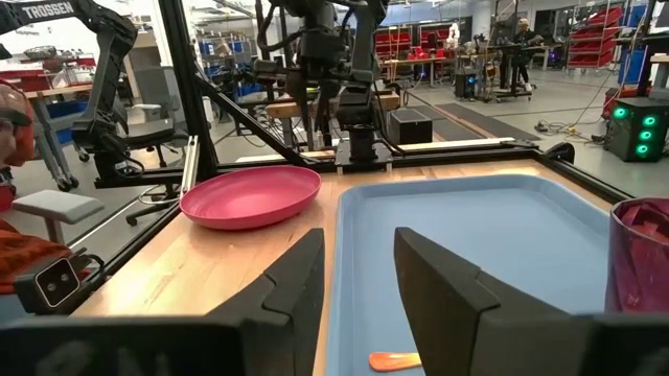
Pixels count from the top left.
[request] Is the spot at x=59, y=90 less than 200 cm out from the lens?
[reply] Nope.
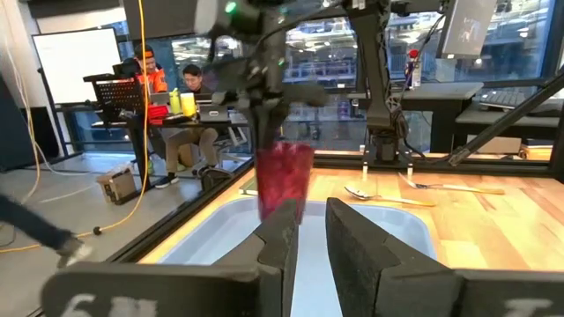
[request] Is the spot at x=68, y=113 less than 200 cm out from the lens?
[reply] Nope.
